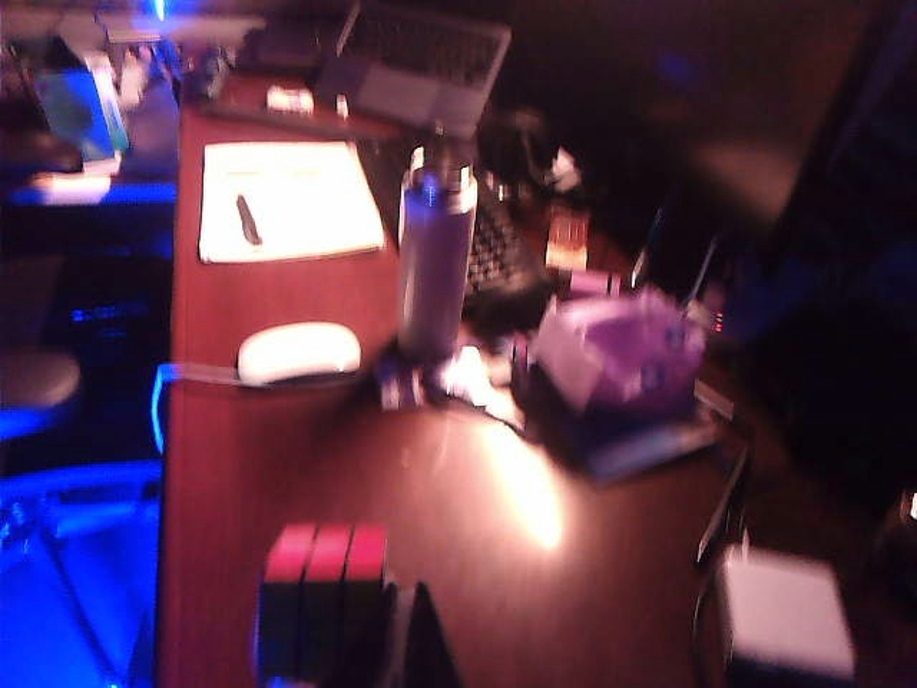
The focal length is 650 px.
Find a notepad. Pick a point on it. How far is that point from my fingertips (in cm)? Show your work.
Where the fingertips would meet: at (405, 595), depth ≈ 9.6 cm
Notepad: at (287, 199), depth ≈ 87.8 cm
Ahead = object depth - fingertip depth = 87.8 - 9.6 = 78.2 cm
Right of the fingertips ≈ -23.2 cm
Down from the fingertips ≈ -22.8 cm
Distance = sqrt(ahead^2 + right^2 + down^2) = sqrt(78.2^2 + (-23.2)^2 + (-22.8)^2) = 84.7 cm
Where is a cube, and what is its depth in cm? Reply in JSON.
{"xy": [323, 601], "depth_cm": 30.9}
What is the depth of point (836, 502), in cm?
57.2
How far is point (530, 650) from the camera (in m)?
0.442
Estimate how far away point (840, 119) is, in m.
0.558
